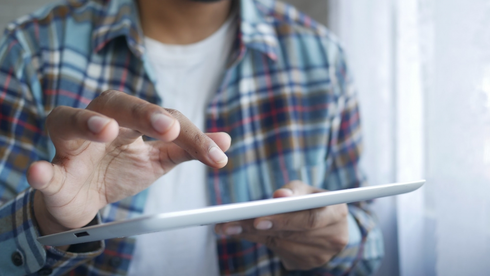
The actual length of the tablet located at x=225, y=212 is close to 23.0 centimetres.
